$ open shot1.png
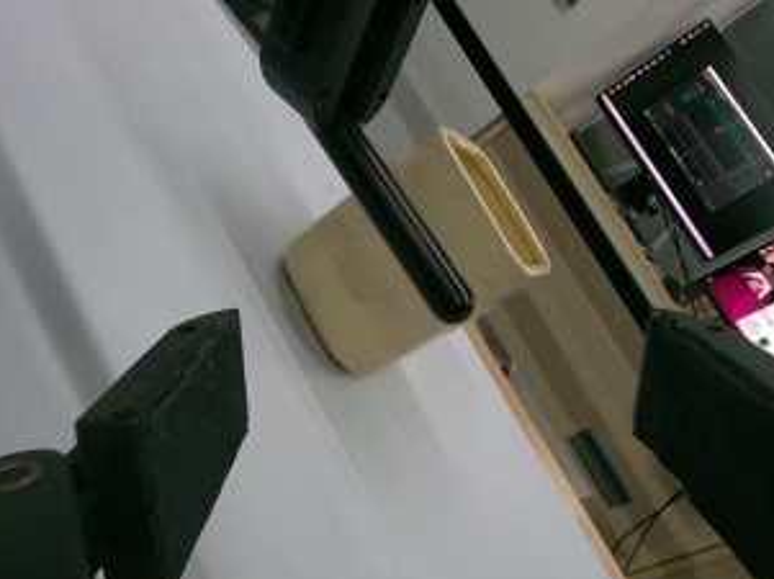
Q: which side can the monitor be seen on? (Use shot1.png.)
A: right
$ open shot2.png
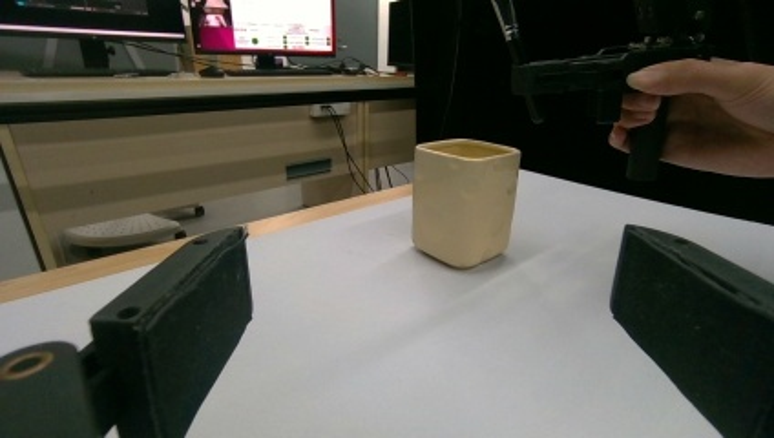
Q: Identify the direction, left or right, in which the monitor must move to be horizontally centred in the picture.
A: right
